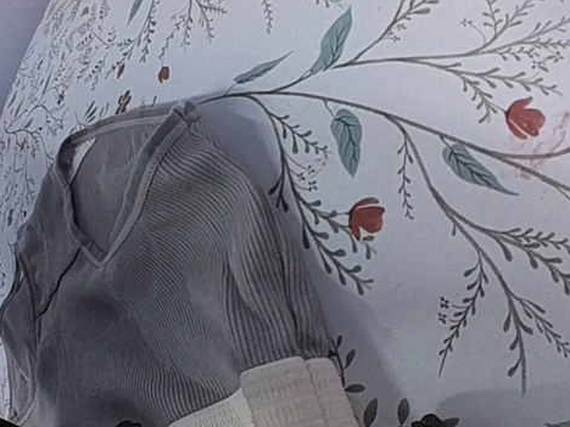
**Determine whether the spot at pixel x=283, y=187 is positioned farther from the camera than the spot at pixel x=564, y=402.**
yes

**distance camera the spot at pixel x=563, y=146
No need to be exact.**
9 centimeters

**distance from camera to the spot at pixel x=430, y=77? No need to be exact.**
11 centimeters

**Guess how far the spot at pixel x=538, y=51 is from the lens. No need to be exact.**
10 centimeters

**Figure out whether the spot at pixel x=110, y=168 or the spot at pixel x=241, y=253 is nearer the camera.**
the spot at pixel x=241, y=253

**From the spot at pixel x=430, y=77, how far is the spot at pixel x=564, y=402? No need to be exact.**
10 centimeters

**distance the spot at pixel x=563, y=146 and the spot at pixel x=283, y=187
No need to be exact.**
9 centimeters

